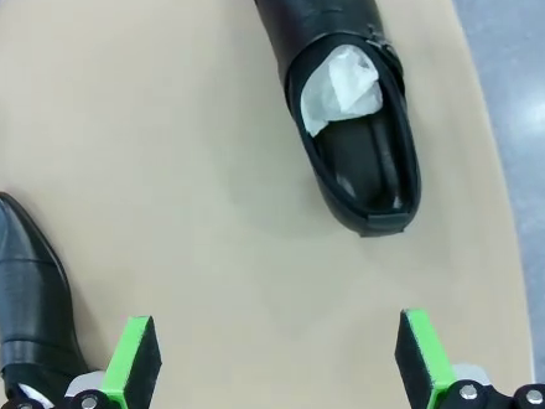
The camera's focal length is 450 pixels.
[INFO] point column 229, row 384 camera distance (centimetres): 39.3
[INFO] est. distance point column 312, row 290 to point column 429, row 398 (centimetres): 27.6
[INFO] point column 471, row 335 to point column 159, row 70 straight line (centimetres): 35.4
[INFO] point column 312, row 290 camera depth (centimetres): 37.0
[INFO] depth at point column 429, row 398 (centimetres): 9.6
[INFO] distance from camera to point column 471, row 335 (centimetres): 35.7
